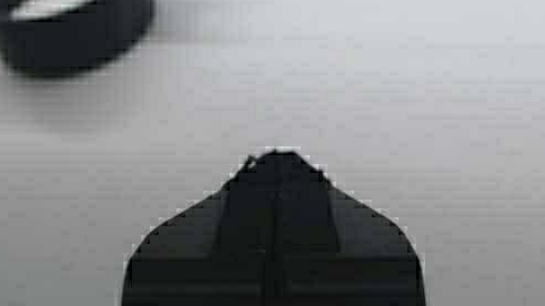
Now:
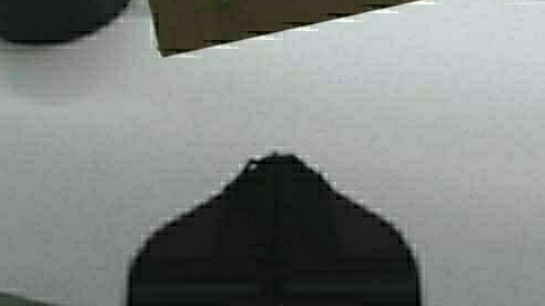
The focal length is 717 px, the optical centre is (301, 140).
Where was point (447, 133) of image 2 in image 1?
[482, 129]
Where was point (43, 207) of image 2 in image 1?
[64, 238]
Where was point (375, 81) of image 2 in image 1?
[403, 82]
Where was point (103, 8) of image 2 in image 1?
[121, 34]
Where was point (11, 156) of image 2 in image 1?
[33, 189]
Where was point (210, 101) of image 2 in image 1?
[231, 118]
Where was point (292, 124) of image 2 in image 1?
[316, 134]
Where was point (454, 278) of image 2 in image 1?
[497, 283]
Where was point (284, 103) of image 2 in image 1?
[308, 113]
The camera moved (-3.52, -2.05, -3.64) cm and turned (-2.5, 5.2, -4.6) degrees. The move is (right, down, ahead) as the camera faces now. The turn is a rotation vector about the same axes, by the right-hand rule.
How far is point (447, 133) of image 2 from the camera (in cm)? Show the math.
Match in image 1: (482, 129)
Lens distortion: small
Without the rotation = (482, 129) rotated by (2.5, -5.2, 4.6) degrees = (416, 110)
Disparity in x = 416 − 447 = -31 px
Pixels from centre = 416 − 301 = 115 px
Depth = (focal length × move right − pixels from centre × move ahead) ÷ disparity = (717 × (-3.52) − 115 × (-3.64)) ÷ (-31) = (-2523.84 − (-418.6)) ÷ (-31) = -2105.24 ÷ (-31) = 67.9 cm
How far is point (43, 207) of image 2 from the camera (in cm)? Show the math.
Match in image 1: (64, 238)
Lens distortion: small
Without the rotation = (64, 238) rotated by (2.5, -5.2, 4.6) degrees = (-15, 187)
Disparity in x = -15 − 43 = -58 px
Pixels from centre = -15 − 301 = -316 px
Depth = (focal length × move right − pixels from centre × move ahead) ÷ disparity = (717 × (-3.52) − (-316) × (-3.64)) ÷ (-58) = (-2523.84 − 1150.24) ÷ (-58) = -3674.08 ÷ (-58) = 63.3 cm
